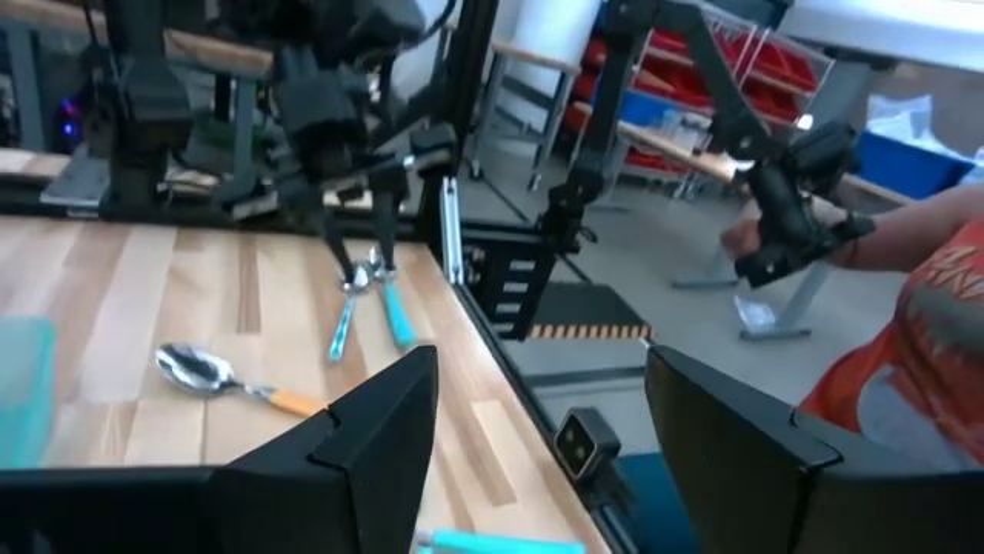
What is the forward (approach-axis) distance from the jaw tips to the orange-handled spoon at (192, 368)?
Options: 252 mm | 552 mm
252 mm
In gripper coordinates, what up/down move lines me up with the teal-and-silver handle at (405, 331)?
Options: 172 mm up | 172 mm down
172 mm down
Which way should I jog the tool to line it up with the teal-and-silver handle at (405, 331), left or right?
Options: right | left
left
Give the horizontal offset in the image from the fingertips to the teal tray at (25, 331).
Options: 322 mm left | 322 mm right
322 mm left
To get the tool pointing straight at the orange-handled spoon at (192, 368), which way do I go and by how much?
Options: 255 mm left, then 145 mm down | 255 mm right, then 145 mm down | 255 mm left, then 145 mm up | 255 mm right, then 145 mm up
255 mm left, then 145 mm down
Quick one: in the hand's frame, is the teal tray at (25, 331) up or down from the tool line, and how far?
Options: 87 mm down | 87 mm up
87 mm down
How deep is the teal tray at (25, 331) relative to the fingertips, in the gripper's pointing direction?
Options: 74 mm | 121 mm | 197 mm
197 mm
